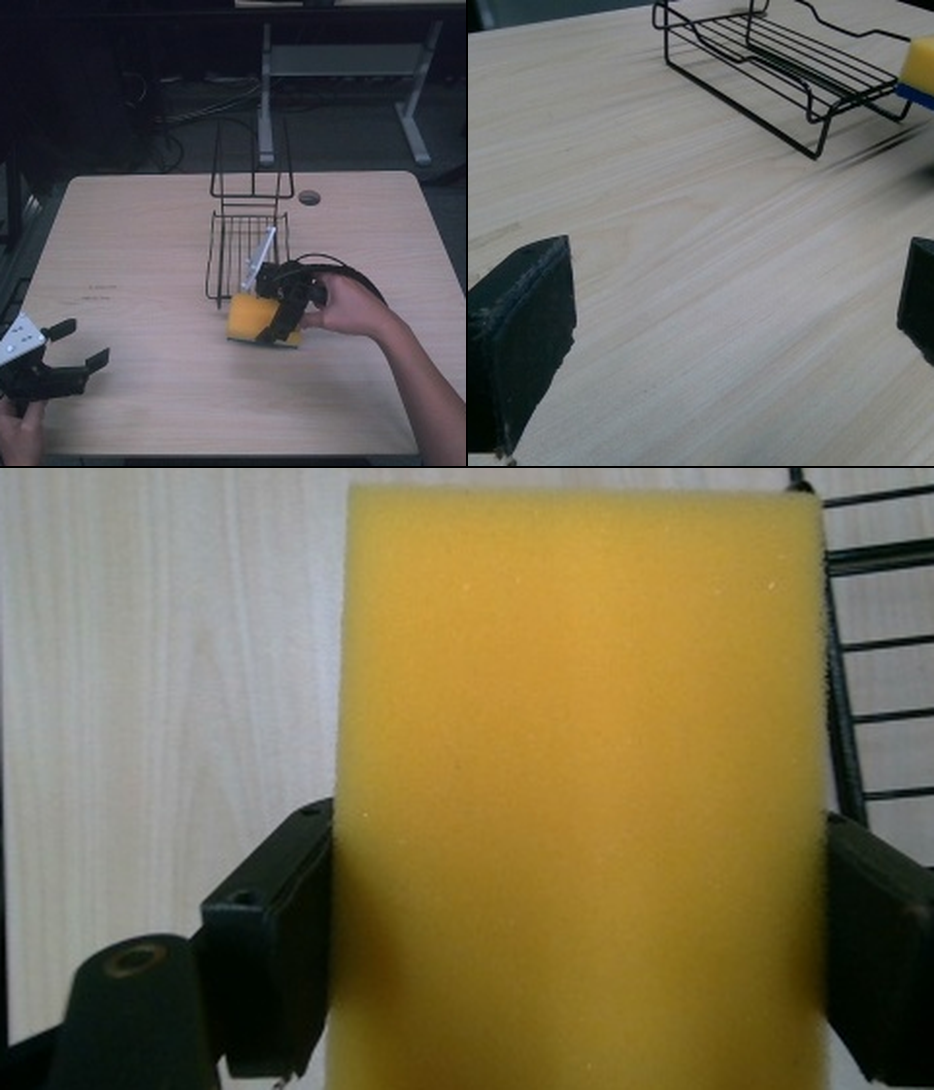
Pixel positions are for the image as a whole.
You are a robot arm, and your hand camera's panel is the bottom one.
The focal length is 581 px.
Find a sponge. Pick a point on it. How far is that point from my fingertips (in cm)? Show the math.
Where the fingertips would meet: at (550, 820), depth: about 11.2 cm
Sponge: at (581, 758), depth: about 6.9 cm
Ahead = object depth - fingertip depth = 6.9 - 11.2 = -4.3 cm
Right of the fingertips: about 0.0 cm
Down from the fingertips: about -1.0 cm
Straight-line distance = sqrt(ahead^2 + right^2 + down^2) = sqrt((-4.3)^2 + 0.0^2 + (-1.0)^2) = 4.4 cm
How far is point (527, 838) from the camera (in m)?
0.068
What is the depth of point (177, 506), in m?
0.190
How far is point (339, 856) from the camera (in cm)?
7.1
